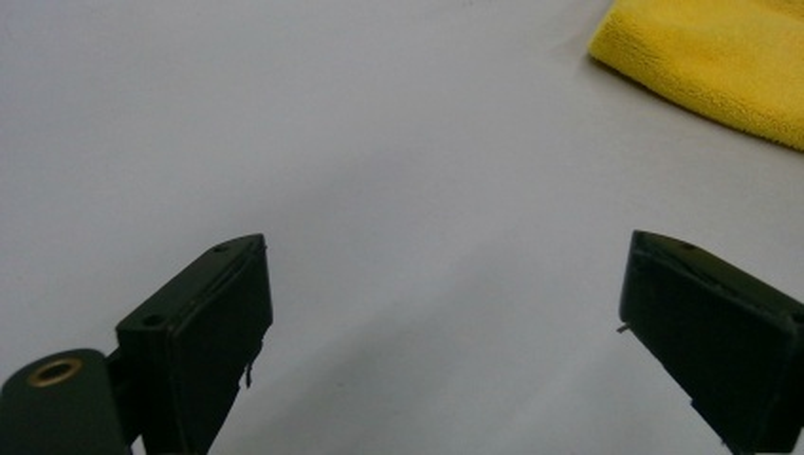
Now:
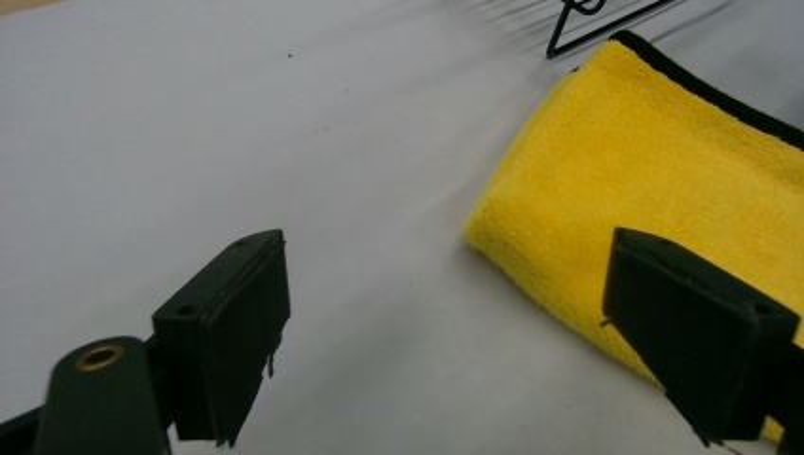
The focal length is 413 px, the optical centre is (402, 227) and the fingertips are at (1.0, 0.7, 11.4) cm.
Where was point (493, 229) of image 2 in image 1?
[617, 38]
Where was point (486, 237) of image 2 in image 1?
[610, 46]
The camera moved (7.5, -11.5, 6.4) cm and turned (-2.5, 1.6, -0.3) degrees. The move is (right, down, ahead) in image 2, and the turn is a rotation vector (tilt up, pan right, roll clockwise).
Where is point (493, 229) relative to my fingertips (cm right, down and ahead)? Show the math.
In image 1: (617, 38)
Lens distortion: small
With the camera's turn undone = (617, 38) rotated by (2.5, -1.6, 0.3) degrees = (608, 20)
Disparity in y = 20 − 229 = -209 px
Pixels from centre = 20 − 227 = -207 px
Depth = (focal length × move down − pixels from centre × move ahead) / disparity = (413 × (-11.5) − (-207) × 6.4) / (-209) = (-4749.5 − (-1324.8)) / (-209) = -3424.7 / (-209) = 16.4 cm
Right of the camera = (x − centre x) × depth / focal length = (493 − 402) × 16.4 / 413 = 3.6 cm
Down from the camera = (y − centre y) × depth / focal length = (229 − 227) × 16.4 / 413 = 0.1 cm
Offset = (right, down, depth) − fingertips = (3.6, 0.1, 16.4) − (1.0, 0.7, 11.4) = (2.6, -0.6, 5.0) cm
Would the fingertips close on that exact spot? no
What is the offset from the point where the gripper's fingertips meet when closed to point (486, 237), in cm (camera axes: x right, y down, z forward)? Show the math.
In image 1: (610, 46)
Lens distortion: small
With the camera's turn undone = (610, 46) rotated by (2.5, -1.6, 0.3) degrees = (601, 28)
Disparity in y = 28 − 237 = -209 px
Pixels from centre = 28 − 227 = -199 px
Depth = (focal length × move down − pixels from centre × move ahead) / disparity = (413 × (-11.5) − (-199) × 6.4) / (-209) = (-4749.5 − (-1273.6)) / (-209) = -3475.9 / (-209) = 16.6 cm
Right of the camera = (x − centre x) × depth / focal length = (486 − 402) × 16.6 / 413 = 3.4 cm
Down from the camera = (y − centre y) × depth / focal length = (237 − 227) × 16.6 / 413 = 0.4 cm
Offset = (right, down, depth) − fingertips = (3.4, 0.4, 16.6) − (1.0, 0.7, 11.4) = (2.4, -0.3, 5.2) cm
Would the fingertips close on that exact spot? no
